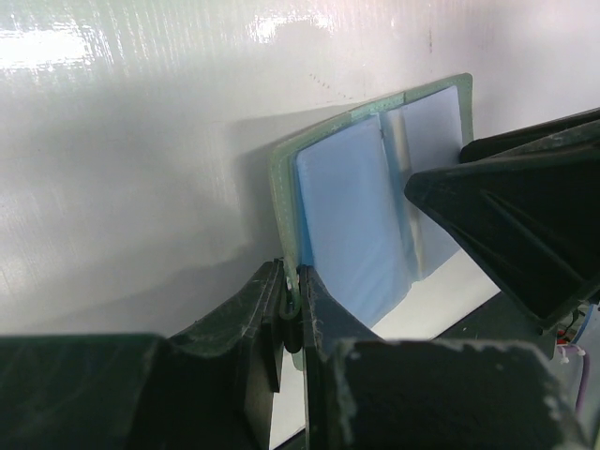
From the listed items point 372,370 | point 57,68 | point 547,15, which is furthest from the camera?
point 547,15

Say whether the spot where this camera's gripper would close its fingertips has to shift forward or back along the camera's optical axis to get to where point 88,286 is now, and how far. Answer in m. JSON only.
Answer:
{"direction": "back", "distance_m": 0.024}

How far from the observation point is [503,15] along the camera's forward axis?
0.22 metres

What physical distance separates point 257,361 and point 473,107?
0.723 feet

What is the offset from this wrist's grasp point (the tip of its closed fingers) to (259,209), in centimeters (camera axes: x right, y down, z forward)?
(-1.4, -2.4, 0.7)

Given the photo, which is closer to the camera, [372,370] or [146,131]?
[372,370]

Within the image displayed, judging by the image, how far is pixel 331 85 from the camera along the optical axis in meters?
0.16

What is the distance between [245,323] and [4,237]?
0.08m

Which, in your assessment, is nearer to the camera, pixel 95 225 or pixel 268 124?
pixel 95 225

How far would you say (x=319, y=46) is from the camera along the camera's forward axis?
0.508ft

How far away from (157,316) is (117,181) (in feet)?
0.17

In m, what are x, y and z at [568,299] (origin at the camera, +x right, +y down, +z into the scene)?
(0.096, 0.026, 0.131)

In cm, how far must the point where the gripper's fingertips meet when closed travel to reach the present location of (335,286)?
2.2

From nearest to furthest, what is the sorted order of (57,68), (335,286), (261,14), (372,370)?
(372,370) → (57,68) → (261,14) → (335,286)

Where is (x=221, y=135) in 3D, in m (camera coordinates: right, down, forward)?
(-0.031, -0.036, 0.140)

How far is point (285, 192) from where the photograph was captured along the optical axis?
14.0 cm

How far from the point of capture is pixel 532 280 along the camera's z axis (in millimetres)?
141

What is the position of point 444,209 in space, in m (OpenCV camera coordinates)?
(0.063, -0.009, 0.165)

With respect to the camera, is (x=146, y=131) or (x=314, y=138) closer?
(x=146, y=131)

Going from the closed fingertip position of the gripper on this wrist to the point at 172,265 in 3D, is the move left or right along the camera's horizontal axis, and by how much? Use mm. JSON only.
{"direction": "left", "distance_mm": 46}

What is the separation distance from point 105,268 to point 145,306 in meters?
0.02

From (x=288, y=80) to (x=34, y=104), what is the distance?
0.09m

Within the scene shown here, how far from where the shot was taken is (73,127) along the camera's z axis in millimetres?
112

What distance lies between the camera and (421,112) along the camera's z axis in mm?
189

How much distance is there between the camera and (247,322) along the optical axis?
8.4 centimetres

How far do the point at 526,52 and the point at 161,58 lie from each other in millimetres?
237

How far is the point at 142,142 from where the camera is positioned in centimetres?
12.4
